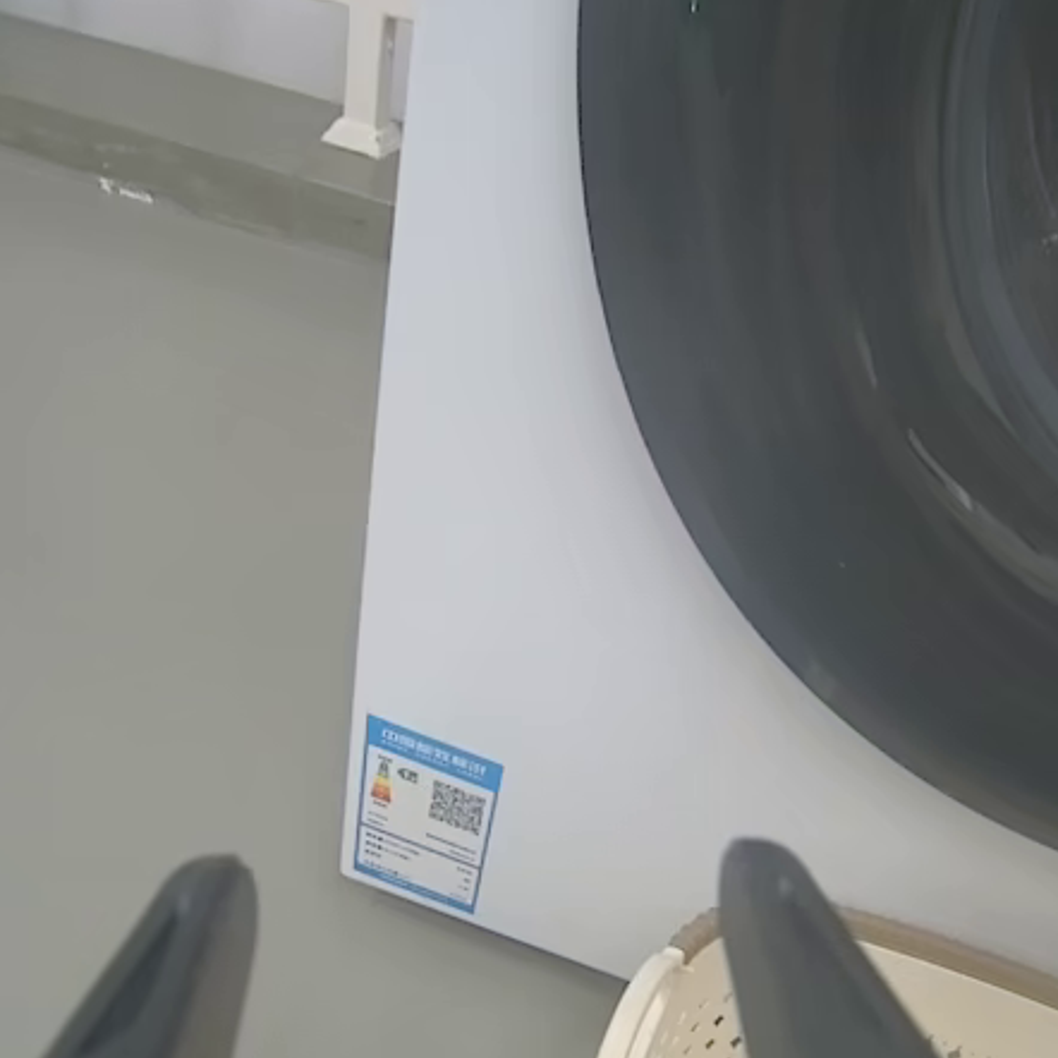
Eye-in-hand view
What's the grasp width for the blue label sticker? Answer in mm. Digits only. 65
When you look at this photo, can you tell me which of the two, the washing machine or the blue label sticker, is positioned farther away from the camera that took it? blue label sticker
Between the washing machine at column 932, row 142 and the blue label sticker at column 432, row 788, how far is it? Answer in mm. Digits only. 330
